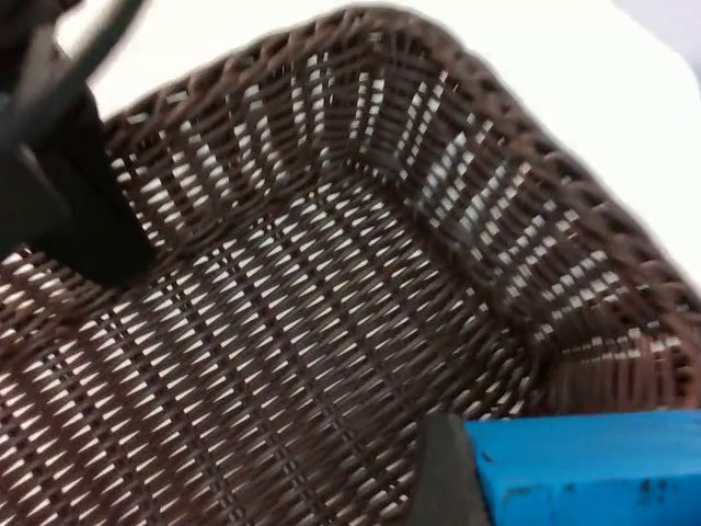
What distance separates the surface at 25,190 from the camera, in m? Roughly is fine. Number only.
0.16
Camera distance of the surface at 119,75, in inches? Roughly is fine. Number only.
18
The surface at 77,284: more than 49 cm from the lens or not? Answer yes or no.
No
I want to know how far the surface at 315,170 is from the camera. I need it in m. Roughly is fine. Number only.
0.32
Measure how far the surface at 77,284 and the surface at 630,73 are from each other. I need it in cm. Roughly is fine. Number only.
42
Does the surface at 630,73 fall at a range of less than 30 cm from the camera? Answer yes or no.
No
